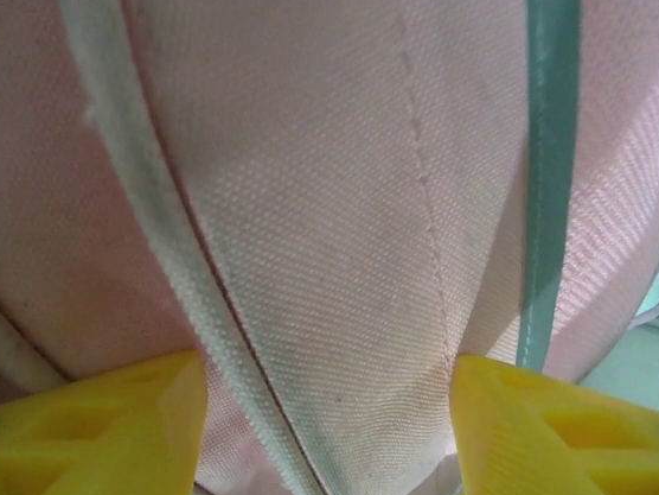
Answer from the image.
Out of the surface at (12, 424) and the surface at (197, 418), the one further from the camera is the surface at (197, 418).
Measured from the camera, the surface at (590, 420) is 70 mm away.
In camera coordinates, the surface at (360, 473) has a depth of 108 mm.
